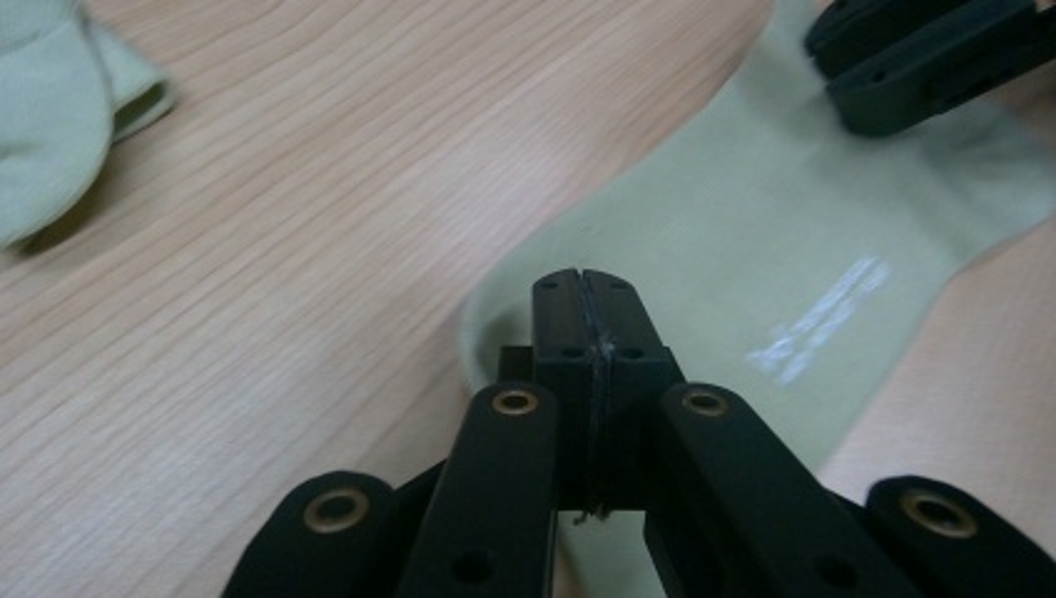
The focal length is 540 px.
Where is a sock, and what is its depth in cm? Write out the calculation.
Position in the image: (790, 230)
Edges: (642, 162), (881, 380)
Size in the image = √((881 - 642)² + (380 - 162)²) = 323 px
Physical size ≈ 7.8 cm
Depth = focal length × physical size / size in the image = 540 × 7.8 / 323 = 13.0 cm
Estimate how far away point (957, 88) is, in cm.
13.0
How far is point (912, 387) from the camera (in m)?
0.12
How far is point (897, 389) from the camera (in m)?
0.12
